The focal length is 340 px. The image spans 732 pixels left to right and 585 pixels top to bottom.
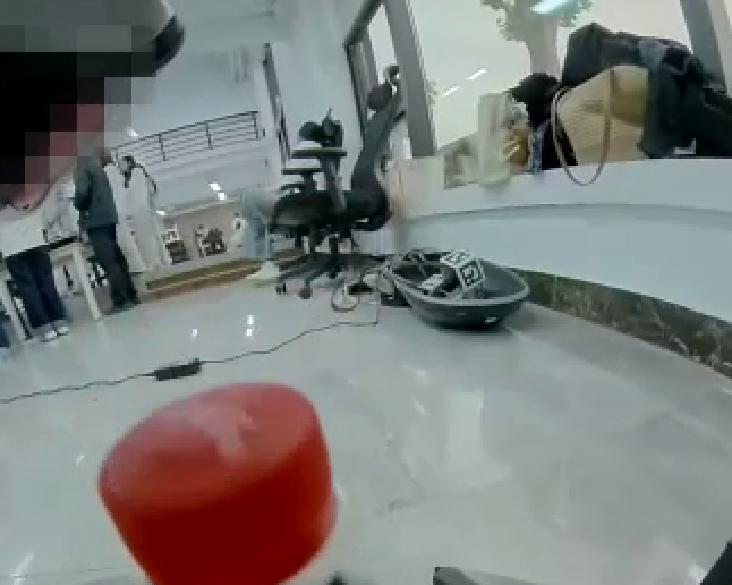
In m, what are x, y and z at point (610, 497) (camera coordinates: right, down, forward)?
(0.268, 0.189, 0.286)

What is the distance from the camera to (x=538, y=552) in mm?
234

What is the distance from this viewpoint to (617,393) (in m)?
0.50

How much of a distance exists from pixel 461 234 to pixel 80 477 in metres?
1.47

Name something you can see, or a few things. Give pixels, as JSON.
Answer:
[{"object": "red-capped dark soda bottle", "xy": [232, 490]}]

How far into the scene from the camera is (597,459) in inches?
13.80

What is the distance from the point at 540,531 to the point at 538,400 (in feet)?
0.90

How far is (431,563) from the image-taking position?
233 millimetres

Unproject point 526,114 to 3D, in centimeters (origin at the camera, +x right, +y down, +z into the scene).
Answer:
(49.7, -56.4, 105.4)

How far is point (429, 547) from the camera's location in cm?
25.1

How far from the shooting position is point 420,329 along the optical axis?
0.93 meters

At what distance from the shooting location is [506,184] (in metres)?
1.14

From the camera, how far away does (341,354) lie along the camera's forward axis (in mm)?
797

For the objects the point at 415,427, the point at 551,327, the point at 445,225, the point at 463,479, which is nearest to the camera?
the point at 463,479

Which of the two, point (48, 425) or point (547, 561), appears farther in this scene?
point (48, 425)

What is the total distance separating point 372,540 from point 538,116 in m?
1.20

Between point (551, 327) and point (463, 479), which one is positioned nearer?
point (463, 479)

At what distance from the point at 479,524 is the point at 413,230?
173.8cm
